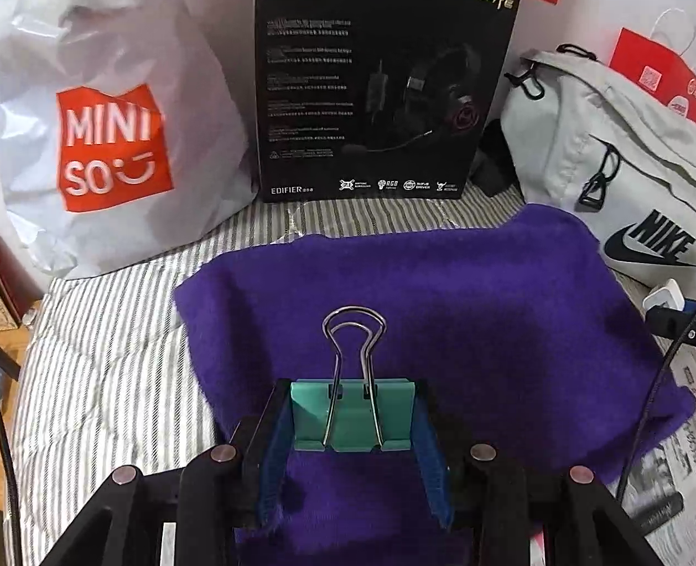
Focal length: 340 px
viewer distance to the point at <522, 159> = 32.5 cm.
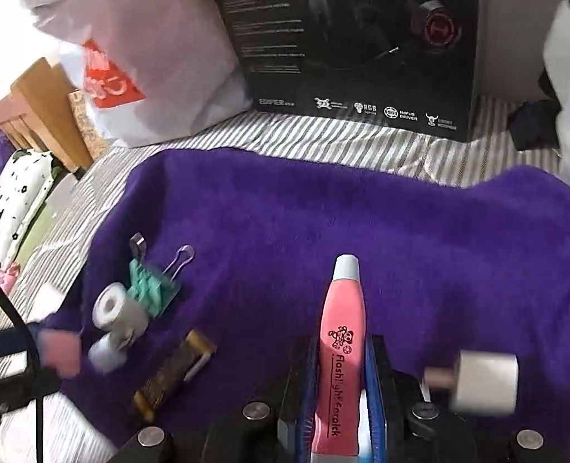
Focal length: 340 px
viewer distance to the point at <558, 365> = 11.8 cm.
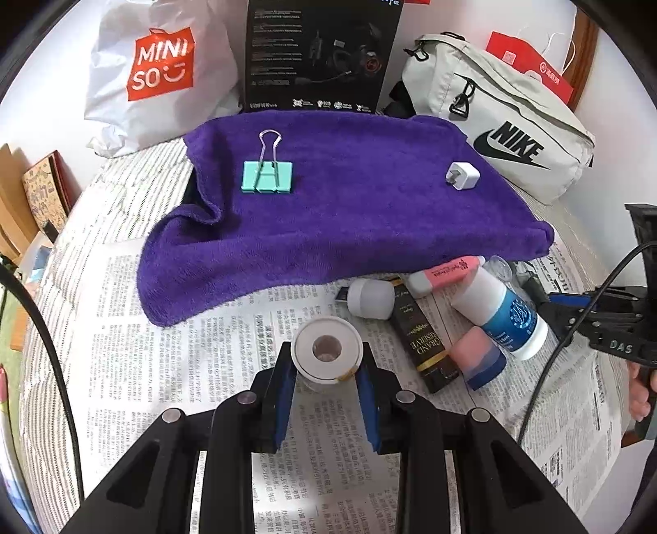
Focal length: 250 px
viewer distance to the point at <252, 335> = 14.1 cm.
